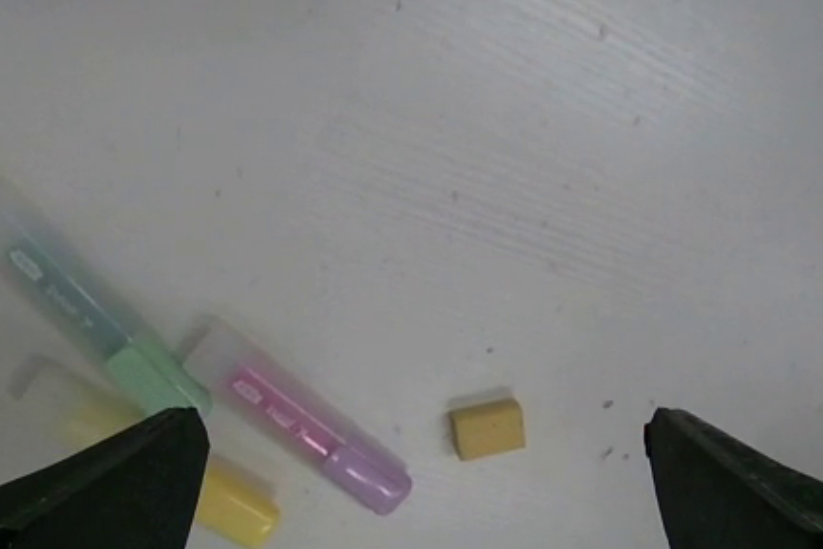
Along the camera's viewing axis, the small yellow-tan eraser is 13.8 inches out.
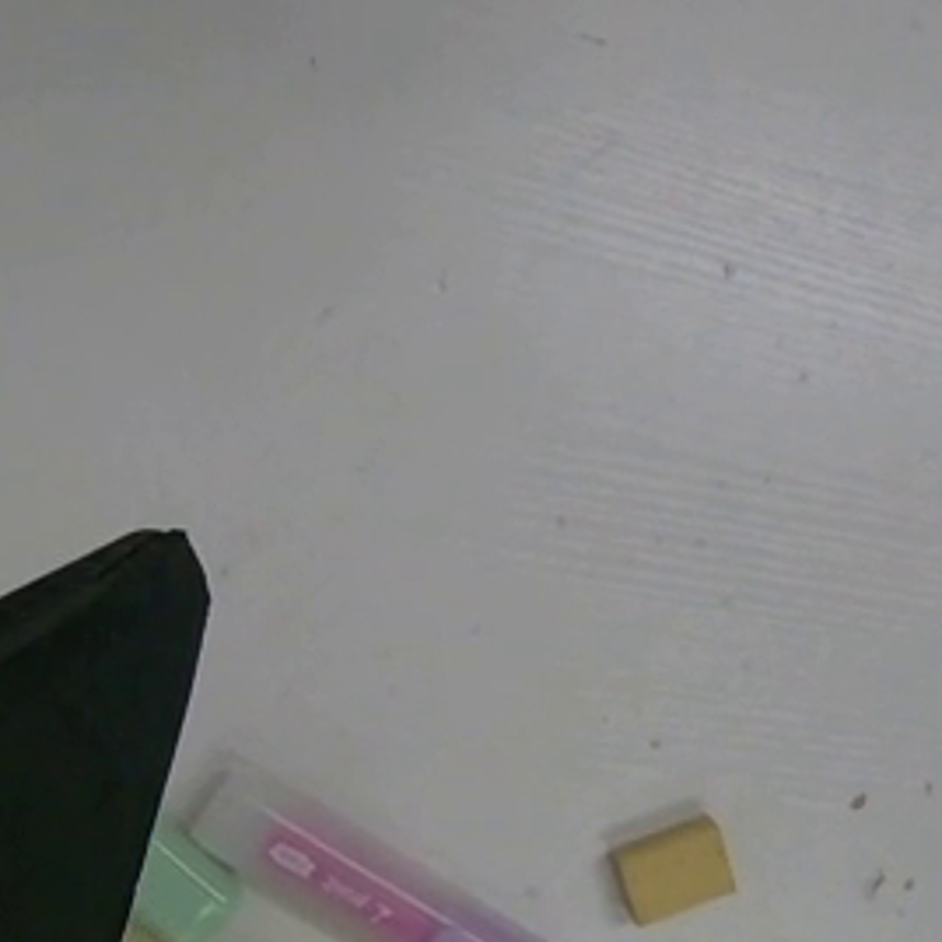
Along the camera's viewing axis, the small yellow-tan eraser is 16.1 inches out.
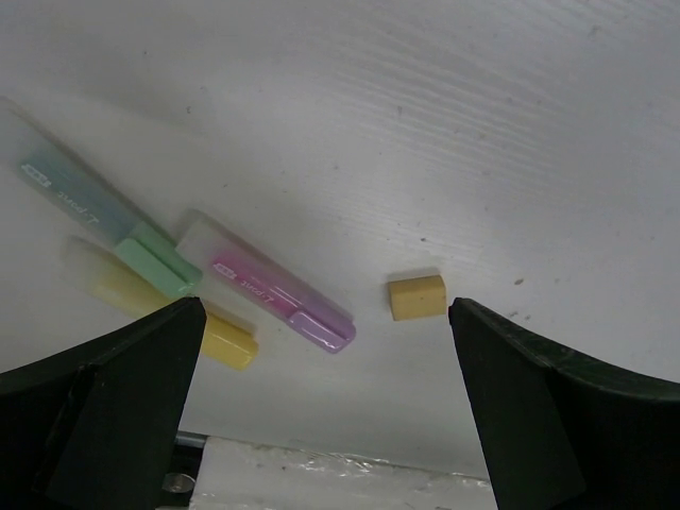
Along the camera's viewing axis, the tan eraser is 9.7 inches out.
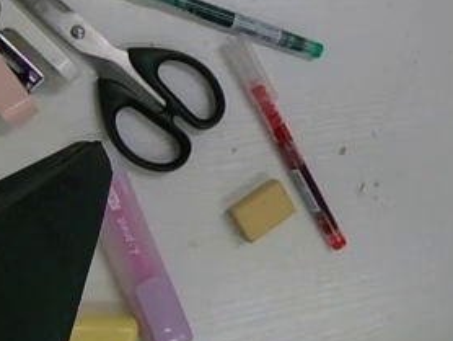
Along the camera's viewing axis, the tan eraser is 14.1 inches out.
